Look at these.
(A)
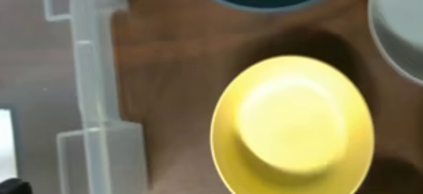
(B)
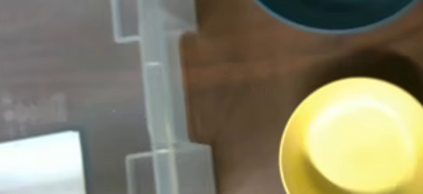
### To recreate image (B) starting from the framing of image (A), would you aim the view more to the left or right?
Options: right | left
left

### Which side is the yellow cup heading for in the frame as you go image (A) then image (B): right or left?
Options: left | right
right

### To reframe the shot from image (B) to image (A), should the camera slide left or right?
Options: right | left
right

